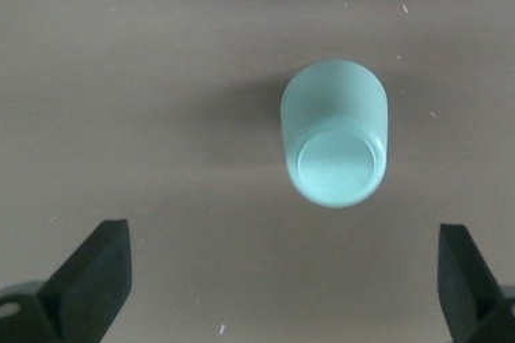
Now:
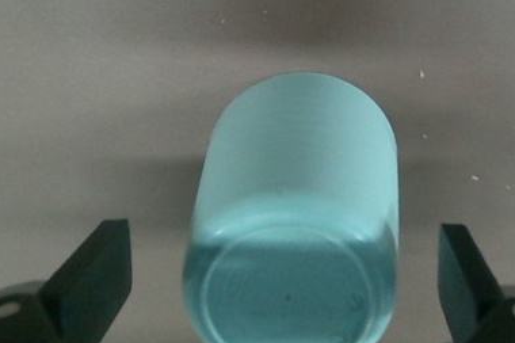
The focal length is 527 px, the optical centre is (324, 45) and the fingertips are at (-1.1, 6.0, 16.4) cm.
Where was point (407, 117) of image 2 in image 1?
[393, 82]
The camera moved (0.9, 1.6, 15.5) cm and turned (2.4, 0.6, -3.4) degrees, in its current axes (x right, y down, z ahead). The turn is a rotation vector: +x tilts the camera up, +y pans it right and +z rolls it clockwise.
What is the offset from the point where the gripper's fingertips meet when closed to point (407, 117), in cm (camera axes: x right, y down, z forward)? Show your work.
In image 1: (393, 82)
Lens distortion: small
With the camera's turn undone = (393, 82) rotated by (-2.4, -0.6, 3.4) degrees = (385, 108)
Shift in x = 385 - 407 = -22 px
Pixels from centre = 385 - 324 = 61 px
Depth = (focal length × move right - pixels from centre × move ahead) / shift = (527 × 0.9 - 61 × 15.5) / (-22) = (474.3 - 945.5) / (-22) = -471.2 / (-22) = 21.4 cm
Right of the camera = (x - centre x) × depth / focal length = (407 - 324) × 21.4 / 527 = 3.4 cm
Down from the camera = (y - centre y) × depth / focal length = (117 - 45) × 21.4 / 527 = 2.9 cm
From the fingertips = (right, down, depth) - fingertips = (3.4, 2.9, 21.4) - (-1.1, 6.0, 16.4) = (4.5, -3.1, 5.0) cm
Between the fingers? no
